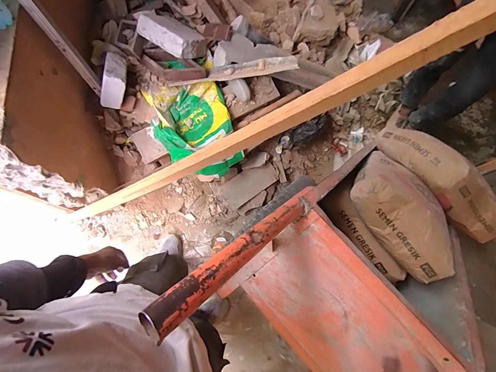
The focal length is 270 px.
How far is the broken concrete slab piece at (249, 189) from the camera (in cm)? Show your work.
Opposite edges: (224, 200), (273, 166)
Real size ≈ 31.5 cm
Size in the image = √((273 - 224)² + (200 - 166)²) = 60 px
Distance = focal length · real size / size in the image = 270 · 31.5 / 60 = 141.8 cm
